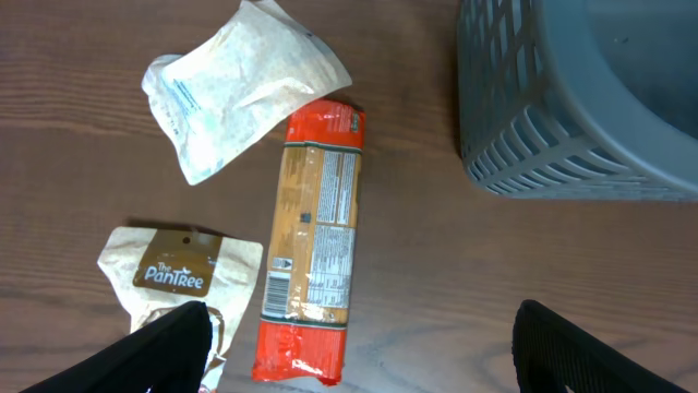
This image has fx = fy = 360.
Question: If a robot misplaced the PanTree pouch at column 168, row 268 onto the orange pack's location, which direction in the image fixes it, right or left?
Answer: left

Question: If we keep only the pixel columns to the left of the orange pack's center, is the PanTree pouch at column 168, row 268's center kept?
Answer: yes

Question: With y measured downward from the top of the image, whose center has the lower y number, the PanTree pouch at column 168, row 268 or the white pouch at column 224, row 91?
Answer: the white pouch

